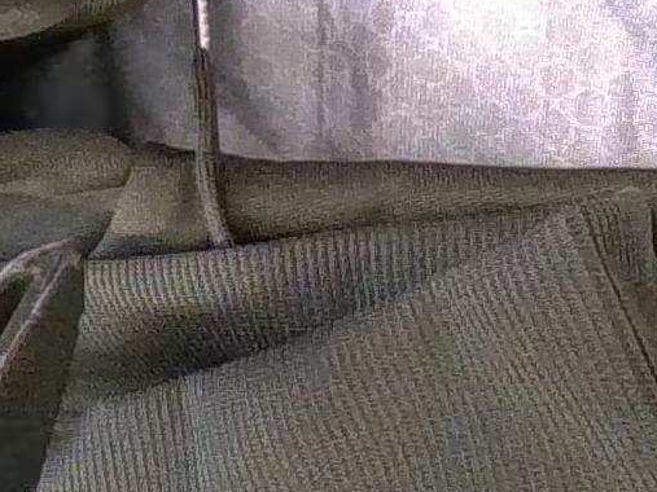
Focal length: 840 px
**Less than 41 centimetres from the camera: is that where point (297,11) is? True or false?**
true

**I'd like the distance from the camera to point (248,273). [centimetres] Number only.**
16.0

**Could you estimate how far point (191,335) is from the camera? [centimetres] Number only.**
16.7

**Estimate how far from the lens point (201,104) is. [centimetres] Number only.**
17.8

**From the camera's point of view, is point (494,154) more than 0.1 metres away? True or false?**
true

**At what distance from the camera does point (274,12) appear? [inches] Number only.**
7.9

